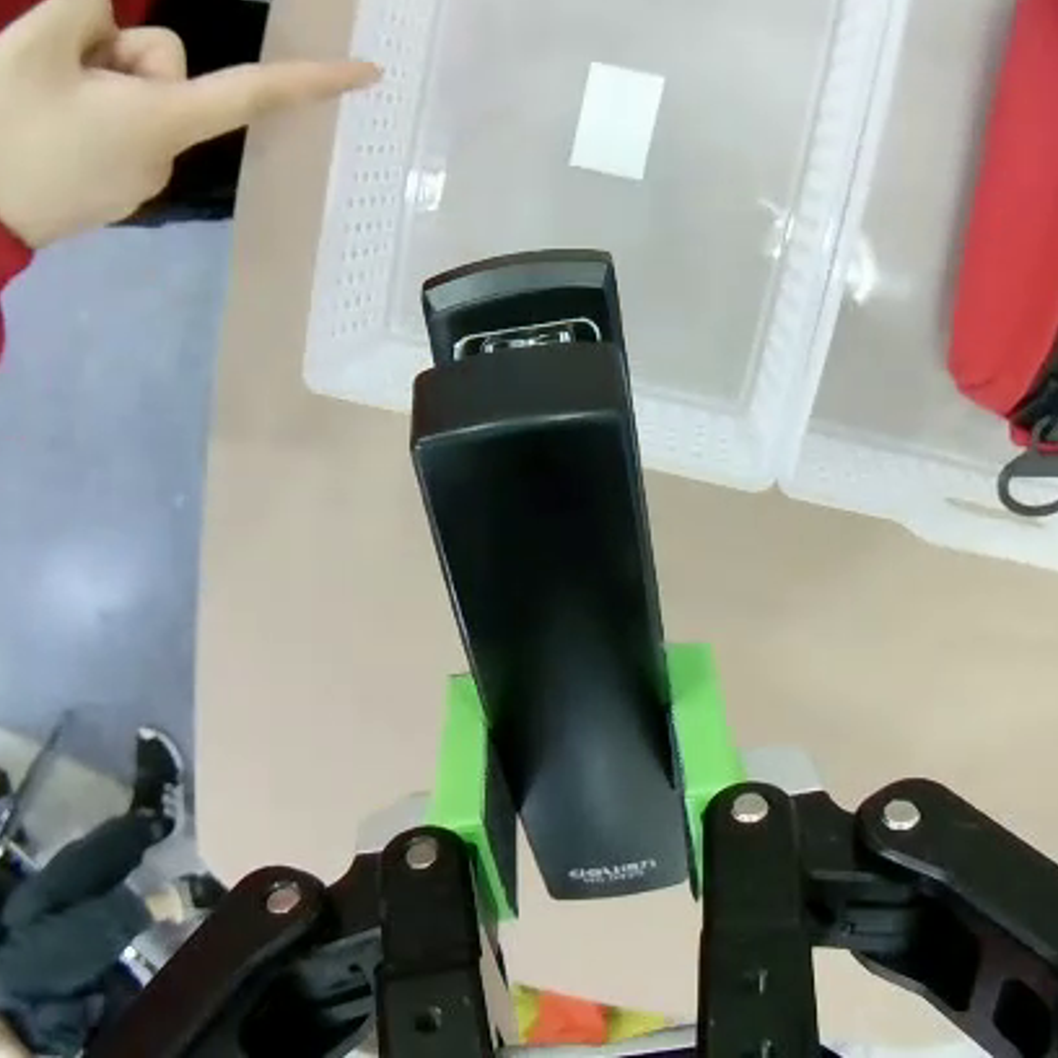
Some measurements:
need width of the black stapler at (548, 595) about 0.025 metres
